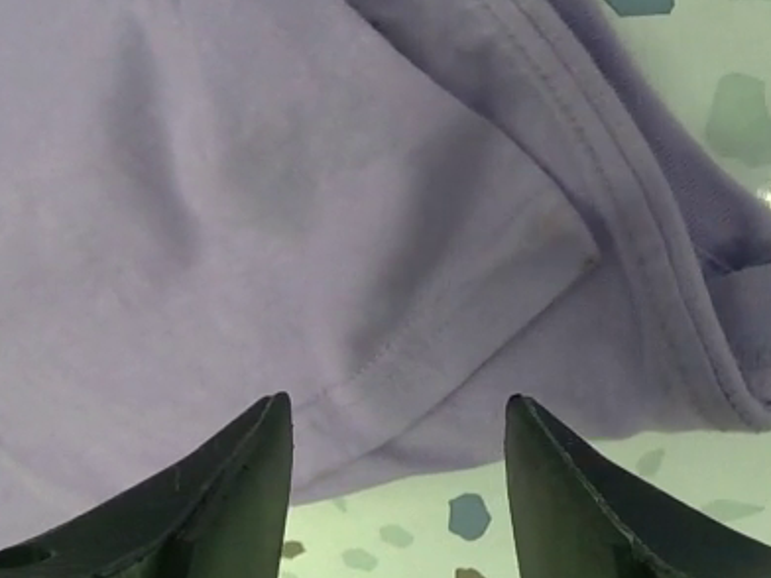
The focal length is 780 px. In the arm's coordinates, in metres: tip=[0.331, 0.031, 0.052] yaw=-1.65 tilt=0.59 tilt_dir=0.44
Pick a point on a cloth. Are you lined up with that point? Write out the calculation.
Cloth: at (358, 168)
Where the gripper would land: (452, 336)
Gap right in the image ~ -0.018 m
Gap up in the image ~ 0.042 m
Image right, in the arm's axes = (cos(yaw), sin(yaw)) = (cos(-1.65), sin(-1.65)) = (-0.079, -0.997)
Image up, in the arm's axes = (-sin(yaw), cos(yaw)) = (0.997, -0.079)
Move = gap right * image right + gap up * image up = -0.018 * (-0.079, -0.997) + 0.042 * (0.997, -0.079) = (0.043, 0.015) m
New position = tip + move = (0.331, 0.031) + (0.043, 0.015) = (0.374, 0.046) m
Distance to move = sqrt(0.043**2 + 0.015**2) = 0.046 m
Lined up (within 0.02 m)? 0.046 >= 0.02, so no
